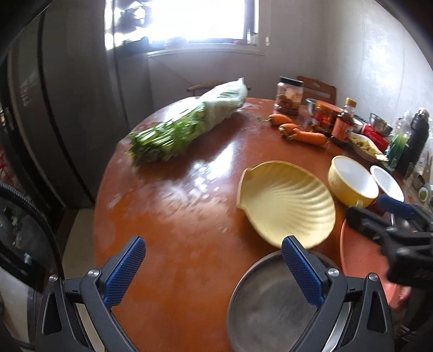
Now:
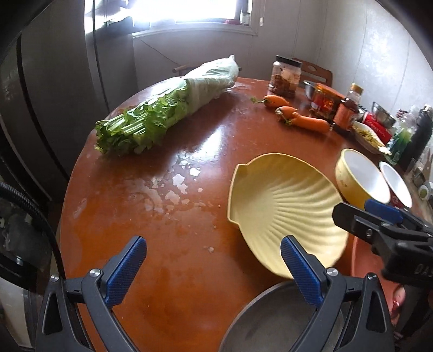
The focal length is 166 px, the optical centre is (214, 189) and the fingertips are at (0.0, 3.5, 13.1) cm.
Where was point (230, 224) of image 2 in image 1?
[240, 212]
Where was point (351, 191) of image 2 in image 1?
[340, 190]
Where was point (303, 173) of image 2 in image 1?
[299, 177]
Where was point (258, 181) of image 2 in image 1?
[261, 183]
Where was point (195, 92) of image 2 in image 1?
[211, 113]
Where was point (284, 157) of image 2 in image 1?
[283, 164]
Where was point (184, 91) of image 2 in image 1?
[202, 112]
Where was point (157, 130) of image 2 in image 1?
[182, 142]
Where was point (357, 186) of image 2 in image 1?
[345, 186]
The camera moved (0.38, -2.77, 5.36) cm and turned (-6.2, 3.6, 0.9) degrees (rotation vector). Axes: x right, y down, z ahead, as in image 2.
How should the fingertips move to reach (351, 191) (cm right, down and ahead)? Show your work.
Same point in image 1: (340, 190)
Lens distortion: too large to triangulate
Depth ≈ 17.1 cm
Right of the camera ≈ 18.7 cm
Down from the camera ≈ 0.3 cm
Offset = (right, down, depth) − fingertips = (18.7, 0.3, 17.1) − (0.0, 3.5, 13.1) = (18.7, -3.2, 4.0) cm
If I closed now, would that point be between the fingertips? no
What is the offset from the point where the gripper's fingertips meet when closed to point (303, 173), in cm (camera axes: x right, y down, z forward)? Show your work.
Same point in image 1: (299, 177)
Lens distortion: noticeable, but triangulation still works here
Without the rotation = (299, 177) rotated by (6.2, -3.6, -0.9) degrees = (287, 158)
Disparity in x = 287 − 303 = -16 px
Pixels from centre = 287 − 214 = 73 px
Depth = (focal length × move right − pixels from centre × move ahead) / disparity = (166 × 0.38 − 73 × 5.36) / (-16) = (63.08 − 391.28) / (-16) = -328.2 / (-16) = 20.5 cm
Right of the camera ≈ 12.2 cm
Down from the camera ≈ -2.1 cm
Offset = (right, down, depth) − fingertips = (12.2, -2.1, 20.5) − (0.0, 3.5, 13.1) = (12.2, -5.6, 7.4) cm
If I closed now, would that point be between the fingertips? no
